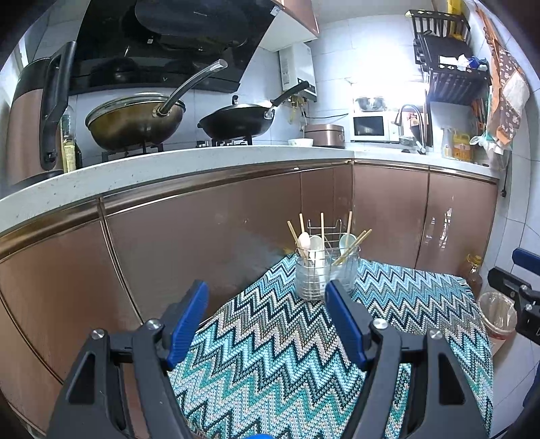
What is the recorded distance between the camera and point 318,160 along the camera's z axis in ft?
2.428

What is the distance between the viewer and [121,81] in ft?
1.715

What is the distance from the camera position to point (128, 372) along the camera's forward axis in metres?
0.283

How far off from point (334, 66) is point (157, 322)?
206.1 cm

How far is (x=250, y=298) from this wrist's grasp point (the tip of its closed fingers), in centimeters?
36.8

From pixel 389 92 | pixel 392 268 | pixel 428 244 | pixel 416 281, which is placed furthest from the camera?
pixel 389 92

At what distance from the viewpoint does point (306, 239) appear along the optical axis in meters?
0.419

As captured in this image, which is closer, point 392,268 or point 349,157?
point 392,268

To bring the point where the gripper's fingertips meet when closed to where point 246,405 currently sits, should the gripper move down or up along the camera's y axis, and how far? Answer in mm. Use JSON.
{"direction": "down", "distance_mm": 223}

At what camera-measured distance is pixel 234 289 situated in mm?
507

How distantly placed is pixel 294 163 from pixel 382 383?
2.075ft

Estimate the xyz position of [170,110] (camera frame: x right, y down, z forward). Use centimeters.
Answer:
(-26.1, -31.5, 45.0)

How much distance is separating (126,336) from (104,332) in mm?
11

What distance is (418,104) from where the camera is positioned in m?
1.067

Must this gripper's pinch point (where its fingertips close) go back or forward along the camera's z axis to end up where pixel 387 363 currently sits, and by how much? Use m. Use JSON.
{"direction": "back", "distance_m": 0.079}

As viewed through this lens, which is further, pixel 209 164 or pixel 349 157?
pixel 349 157

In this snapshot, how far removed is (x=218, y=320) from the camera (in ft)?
1.276

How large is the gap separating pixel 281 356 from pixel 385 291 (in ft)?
1.002

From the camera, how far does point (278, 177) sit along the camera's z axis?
1.873 ft

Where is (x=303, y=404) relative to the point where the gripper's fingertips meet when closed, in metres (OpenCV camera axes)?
(0.052, 0.217, 0.082)

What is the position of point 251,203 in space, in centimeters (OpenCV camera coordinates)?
(-3.7, -5.9, 50.5)

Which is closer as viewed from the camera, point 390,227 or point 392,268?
point 392,268

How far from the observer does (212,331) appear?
36.3 cm

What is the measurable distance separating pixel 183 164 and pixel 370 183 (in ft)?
3.401

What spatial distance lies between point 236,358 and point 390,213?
3.569 feet

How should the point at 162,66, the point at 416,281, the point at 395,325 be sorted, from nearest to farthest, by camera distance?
the point at 395,325
the point at 416,281
the point at 162,66

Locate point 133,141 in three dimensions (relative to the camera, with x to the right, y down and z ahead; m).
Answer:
(-0.375, -0.241, 0.455)
